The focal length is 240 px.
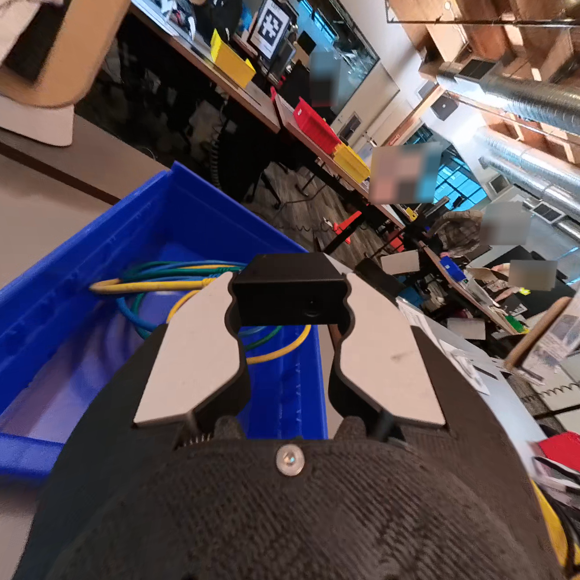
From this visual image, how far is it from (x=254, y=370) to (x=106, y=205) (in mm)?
287

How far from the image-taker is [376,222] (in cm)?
193.6

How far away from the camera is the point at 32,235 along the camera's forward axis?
0.784ft

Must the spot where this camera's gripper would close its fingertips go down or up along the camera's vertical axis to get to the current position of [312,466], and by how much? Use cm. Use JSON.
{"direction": "down", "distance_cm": 4.4}

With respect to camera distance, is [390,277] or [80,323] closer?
[80,323]

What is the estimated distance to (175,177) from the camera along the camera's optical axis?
11.61 inches

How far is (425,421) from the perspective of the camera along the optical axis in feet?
0.200

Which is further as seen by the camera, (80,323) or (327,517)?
(80,323)

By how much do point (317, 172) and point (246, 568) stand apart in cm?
182.0

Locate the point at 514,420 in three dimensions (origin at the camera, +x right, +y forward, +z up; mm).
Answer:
(806, 873, -468)

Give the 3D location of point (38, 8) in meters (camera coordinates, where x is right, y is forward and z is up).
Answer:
(-0.209, 0.202, 0.233)

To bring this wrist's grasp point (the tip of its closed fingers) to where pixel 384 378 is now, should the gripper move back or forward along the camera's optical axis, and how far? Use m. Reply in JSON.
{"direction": "back", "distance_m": 0.073}

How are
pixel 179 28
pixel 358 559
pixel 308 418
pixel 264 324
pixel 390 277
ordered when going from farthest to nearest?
pixel 179 28 > pixel 390 277 > pixel 308 418 > pixel 264 324 > pixel 358 559

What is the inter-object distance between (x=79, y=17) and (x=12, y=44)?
0.193ft

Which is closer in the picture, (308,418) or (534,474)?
(308,418)

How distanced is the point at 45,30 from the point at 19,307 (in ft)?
0.829

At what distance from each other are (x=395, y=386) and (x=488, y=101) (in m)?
5.775

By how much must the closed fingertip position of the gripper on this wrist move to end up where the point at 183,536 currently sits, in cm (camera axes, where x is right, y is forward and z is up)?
(-1.8, -10.4, -4.9)

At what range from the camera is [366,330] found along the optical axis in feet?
0.291

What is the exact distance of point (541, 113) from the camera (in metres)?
3.115

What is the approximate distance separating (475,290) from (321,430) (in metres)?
3.722

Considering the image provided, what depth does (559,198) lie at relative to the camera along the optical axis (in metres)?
4.879

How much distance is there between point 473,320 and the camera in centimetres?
332.3

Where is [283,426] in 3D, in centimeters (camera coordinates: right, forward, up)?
(-0.6, 22.1, -12.4)

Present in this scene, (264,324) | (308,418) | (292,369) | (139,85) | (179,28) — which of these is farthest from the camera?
(139,85)

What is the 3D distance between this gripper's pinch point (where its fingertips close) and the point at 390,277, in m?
0.513

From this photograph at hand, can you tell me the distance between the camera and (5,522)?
13.9 cm
